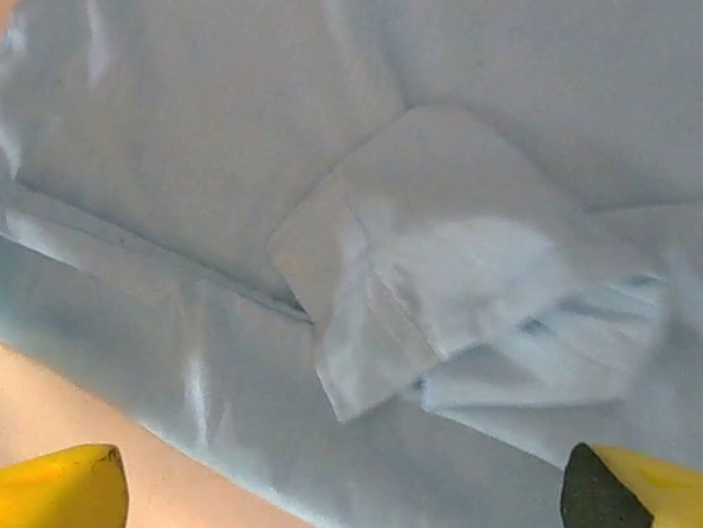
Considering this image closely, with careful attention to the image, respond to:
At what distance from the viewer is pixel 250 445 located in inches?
12.10

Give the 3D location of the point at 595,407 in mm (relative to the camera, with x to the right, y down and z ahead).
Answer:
(98, 57, 259)

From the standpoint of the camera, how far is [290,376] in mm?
312

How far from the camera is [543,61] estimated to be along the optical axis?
304 millimetres

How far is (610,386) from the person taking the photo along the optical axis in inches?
9.35

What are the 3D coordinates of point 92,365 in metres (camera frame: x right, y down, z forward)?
(-0.141, 0.055, 0.347)

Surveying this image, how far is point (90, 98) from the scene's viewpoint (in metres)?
0.385

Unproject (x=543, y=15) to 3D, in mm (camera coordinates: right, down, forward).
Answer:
(93, -120, 308)

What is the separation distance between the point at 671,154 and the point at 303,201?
171mm

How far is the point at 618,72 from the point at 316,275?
0.169 m

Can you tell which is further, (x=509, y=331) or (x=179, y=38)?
(x=179, y=38)

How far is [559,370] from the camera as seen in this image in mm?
238

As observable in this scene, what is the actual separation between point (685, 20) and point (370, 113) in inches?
5.91

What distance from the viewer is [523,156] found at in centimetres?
29.0

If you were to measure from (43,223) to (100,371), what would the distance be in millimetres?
89

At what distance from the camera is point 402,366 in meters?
0.272

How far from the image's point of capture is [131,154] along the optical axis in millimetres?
368

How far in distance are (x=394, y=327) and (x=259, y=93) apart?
15.9 cm

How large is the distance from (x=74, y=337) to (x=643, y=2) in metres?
0.336

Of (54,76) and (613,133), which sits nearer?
(613,133)
